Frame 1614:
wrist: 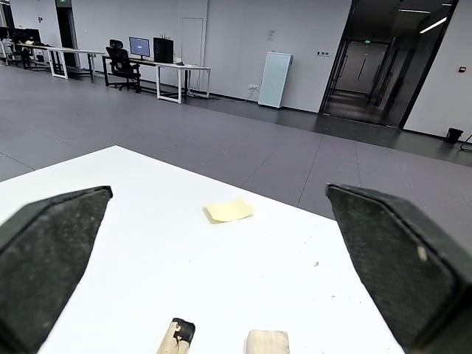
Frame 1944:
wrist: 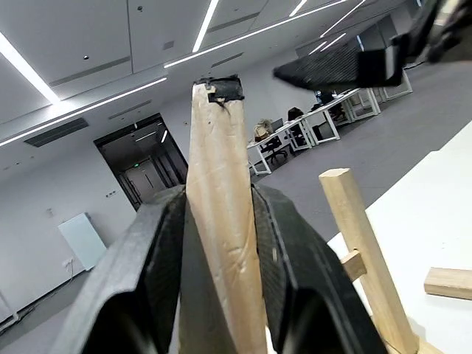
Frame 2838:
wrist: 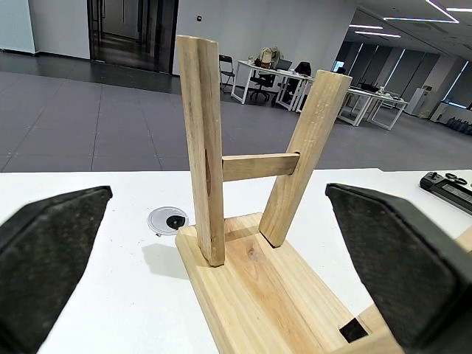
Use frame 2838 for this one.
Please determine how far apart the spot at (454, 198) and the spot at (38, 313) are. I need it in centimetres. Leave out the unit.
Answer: 87.5
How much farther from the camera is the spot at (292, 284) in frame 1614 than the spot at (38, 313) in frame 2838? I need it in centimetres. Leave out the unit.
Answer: 23.6
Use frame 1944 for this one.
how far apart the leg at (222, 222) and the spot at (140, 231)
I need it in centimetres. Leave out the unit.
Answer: 3.0
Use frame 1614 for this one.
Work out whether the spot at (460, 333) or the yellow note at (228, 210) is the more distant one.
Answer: yellow note at (228, 210)
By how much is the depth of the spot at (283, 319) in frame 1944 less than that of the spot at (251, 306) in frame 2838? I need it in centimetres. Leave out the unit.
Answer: 16.3
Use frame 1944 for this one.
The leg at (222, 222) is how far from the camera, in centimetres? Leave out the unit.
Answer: 8.5
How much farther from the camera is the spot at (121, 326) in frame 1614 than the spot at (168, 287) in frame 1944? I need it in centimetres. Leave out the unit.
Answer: 15.4
